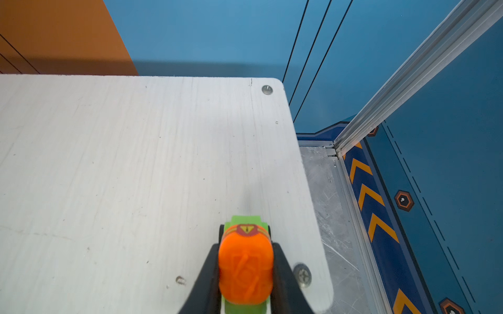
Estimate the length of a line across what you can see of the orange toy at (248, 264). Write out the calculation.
Actual span ~ 2.2 cm
Edge pixels: (218, 264), (272, 264)
Apparent span = 272 - 218 = 54 px
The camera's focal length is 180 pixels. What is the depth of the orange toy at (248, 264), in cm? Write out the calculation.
Distance from the camera = focal length * actual span / apparent span = 180 * 2.2 / 54 = 7.3 cm
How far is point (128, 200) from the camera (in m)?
0.129
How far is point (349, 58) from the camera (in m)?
0.370
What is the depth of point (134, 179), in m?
0.137
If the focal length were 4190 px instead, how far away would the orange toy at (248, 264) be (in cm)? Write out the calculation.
Distance from the camera = focal length * actual span / apparent span = 4190 * 2.2 / 54 = 170.7 cm
